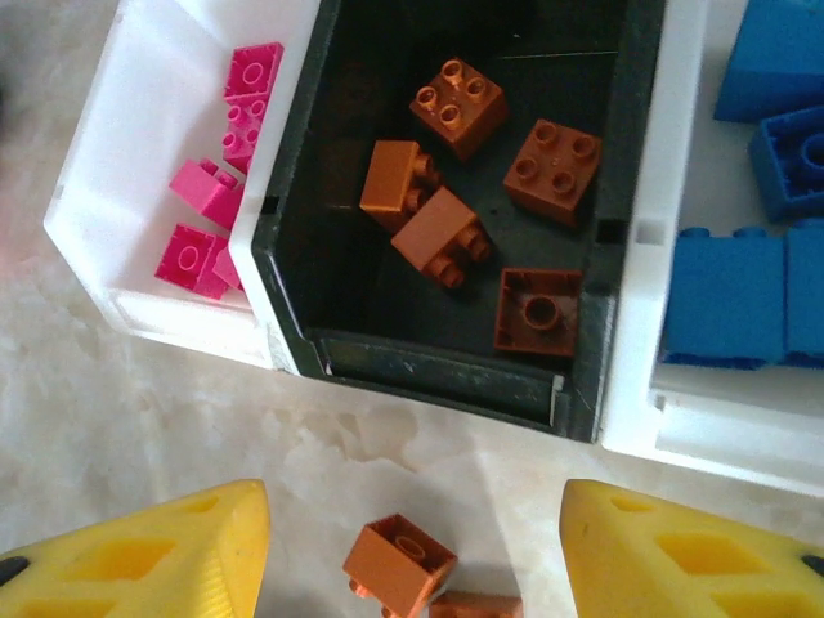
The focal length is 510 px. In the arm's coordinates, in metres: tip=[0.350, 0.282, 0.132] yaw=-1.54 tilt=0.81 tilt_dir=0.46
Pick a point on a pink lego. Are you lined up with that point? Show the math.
Pink lego: at (210, 189)
Spot straight below the gripper: (533, 477)
Offset right in the image ≈ -0.145 m
Offset up in the image ≈ 0.138 m
Image right, in the arm's axes = (cos(yaw), sin(yaw)) = (cos(-1.54), sin(-1.54)) = (0.031, -1.000)
Image up, in the arm's axes = (-sin(yaw), cos(yaw)) = (1.000, 0.031)
Move = offset right × image right + offset up × image up = -0.145 × (0.031, -1.000) + 0.138 × (1.000, 0.031) = (0.134, 0.149) m
New position = tip + move = (0.350, 0.282) + (0.134, 0.149) = (0.484, 0.431) m
Distance to move = √(0.134² + 0.149²) = 0.200 m
Lined up (within 0.02 m)? 0.200 ≥ 0.02, so no
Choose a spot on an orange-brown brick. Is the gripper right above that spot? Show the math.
Orange-brown brick: at (461, 106)
Spot straight below the gripper: (533, 477)
Offset right in the image ≈ -0.016 m
Offset up in the image ≈ 0.157 m
Image right, in the arm's axes = (cos(yaw), sin(yaw)) = (cos(-1.54), sin(-1.54)) = (0.031, -1.000)
Image up, in the arm's axes = (-sin(yaw), cos(yaw)) = (1.000, 0.031)
Move = offset right × image right + offset up × image up = -0.016 × (0.031, -1.000) + 0.157 × (1.000, 0.031) = (0.157, 0.021) m
New position = tip + move = (0.350, 0.282) + (0.157, 0.021) = (0.507, 0.303) m
Distance to move = √(0.157² + 0.021²) = 0.158 m
Lined up (within 0.02 m)? 0.158 ≥ 0.02, so no
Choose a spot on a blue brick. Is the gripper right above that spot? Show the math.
Blue brick: at (774, 77)
Spot straight below the gripper: (533, 477)
Offset right in the image ≈ 0.095 m
Offset up in the image ≈ 0.131 m
Image right, in the arm's axes = (cos(yaw), sin(yaw)) = (cos(-1.54), sin(-1.54)) = (0.031, -1.000)
Image up, in the arm's axes = (-sin(yaw), cos(yaw)) = (1.000, 0.031)
Move = offset right × image right + offset up × image up = 0.095 × (0.031, -1.000) + 0.131 × (1.000, 0.031) = (0.134, -0.091) m
New position = tip + move = (0.350, 0.282) + (0.134, -0.091) = (0.484, 0.191) m
Distance to move = √(0.134² + (-0.091)²) = 0.162 m
Lined up (within 0.02 m)? 0.162 ≥ 0.02, so no
